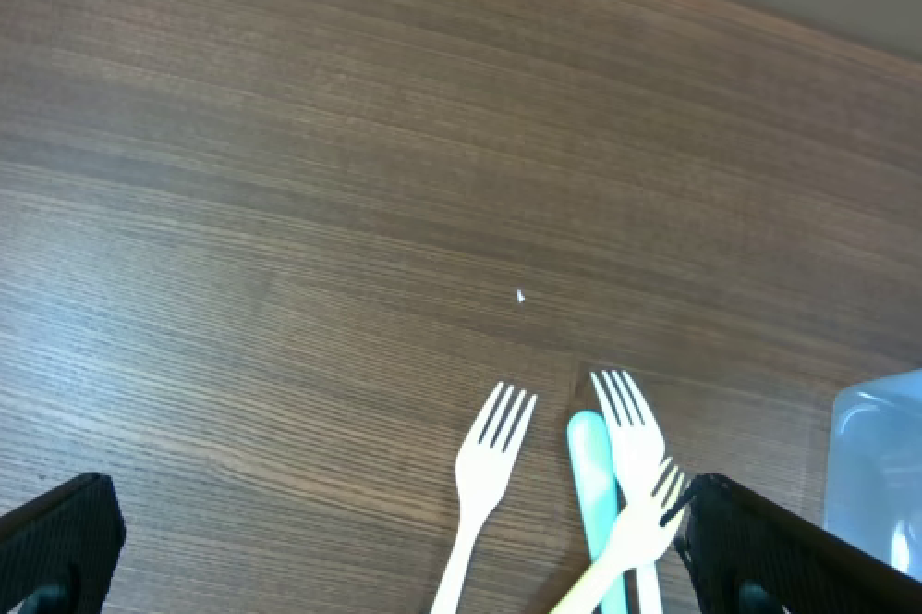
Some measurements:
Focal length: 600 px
**Question:** How far forward, along the gripper's axis, is the white fork near (x=485, y=476) from the tips of the jaws?
A: 31cm
B: 21cm
C: 15cm
D: 10cm
**Answer:** C

**Question:** Checking alignment with the white fork near (x=485, y=476): does the arm go left or right?
A: right
B: left
**Answer:** A

